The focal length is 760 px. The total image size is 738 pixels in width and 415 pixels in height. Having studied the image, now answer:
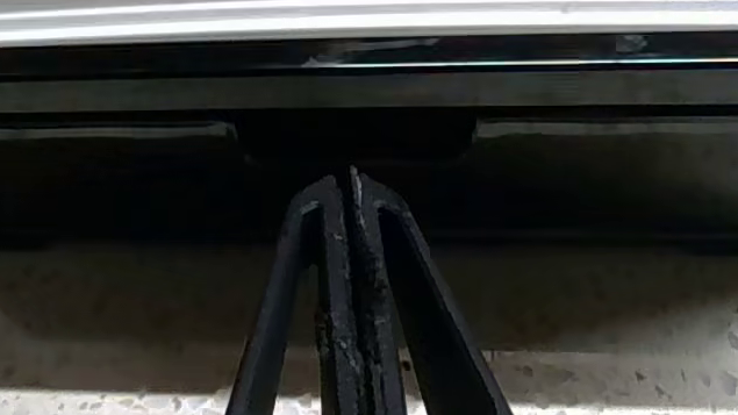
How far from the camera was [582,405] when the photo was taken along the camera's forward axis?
0.547ft

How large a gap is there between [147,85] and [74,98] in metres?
0.014

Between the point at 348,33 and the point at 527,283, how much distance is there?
7.9 cm

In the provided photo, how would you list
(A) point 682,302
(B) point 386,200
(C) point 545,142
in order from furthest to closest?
(A) point 682,302, (C) point 545,142, (B) point 386,200

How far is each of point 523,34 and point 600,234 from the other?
0.207ft

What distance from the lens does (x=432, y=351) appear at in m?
0.101

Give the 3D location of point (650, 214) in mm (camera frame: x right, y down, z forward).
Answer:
(60, 2, 171)

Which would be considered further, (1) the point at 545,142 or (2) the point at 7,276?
(2) the point at 7,276

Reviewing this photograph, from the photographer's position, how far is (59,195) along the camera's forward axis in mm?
162

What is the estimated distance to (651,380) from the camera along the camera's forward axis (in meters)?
0.170

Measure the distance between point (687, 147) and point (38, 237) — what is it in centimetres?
14.4

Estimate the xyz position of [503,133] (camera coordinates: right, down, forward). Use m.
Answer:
(0.024, -0.014, 0.145)

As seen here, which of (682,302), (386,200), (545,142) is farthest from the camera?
(682,302)

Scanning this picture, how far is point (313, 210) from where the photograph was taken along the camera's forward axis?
0.118 m

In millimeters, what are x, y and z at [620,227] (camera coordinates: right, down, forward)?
(55, 5, 175)

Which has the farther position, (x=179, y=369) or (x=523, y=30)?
(x=179, y=369)

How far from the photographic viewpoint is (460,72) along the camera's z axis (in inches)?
5.16

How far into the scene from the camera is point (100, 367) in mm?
169

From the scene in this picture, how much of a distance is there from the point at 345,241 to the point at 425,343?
0.066 feet

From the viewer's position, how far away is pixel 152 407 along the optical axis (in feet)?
0.542

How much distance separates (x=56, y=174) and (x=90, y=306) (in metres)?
0.038

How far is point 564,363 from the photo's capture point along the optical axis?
17.2cm

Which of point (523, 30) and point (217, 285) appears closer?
point (523, 30)
